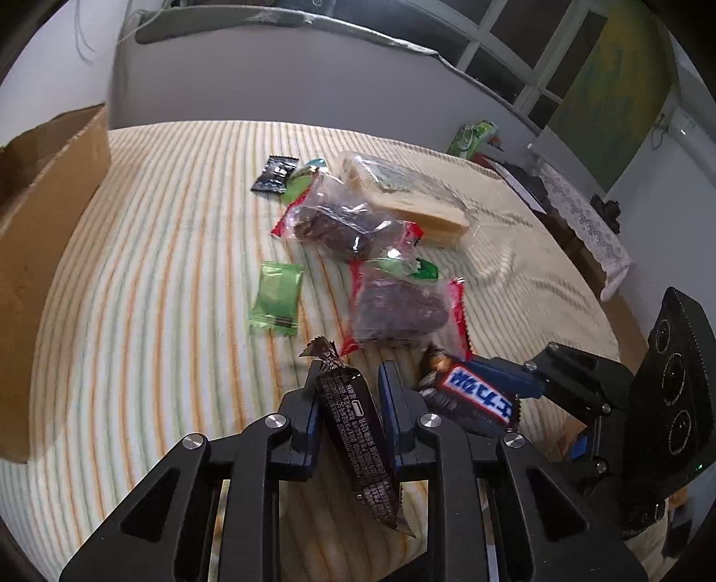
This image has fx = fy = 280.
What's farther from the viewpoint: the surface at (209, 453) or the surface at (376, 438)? the surface at (376, 438)
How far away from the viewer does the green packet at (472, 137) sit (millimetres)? 774 millimeters
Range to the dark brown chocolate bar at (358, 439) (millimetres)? 86 millimeters
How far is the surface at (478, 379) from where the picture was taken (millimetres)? 129 millimeters
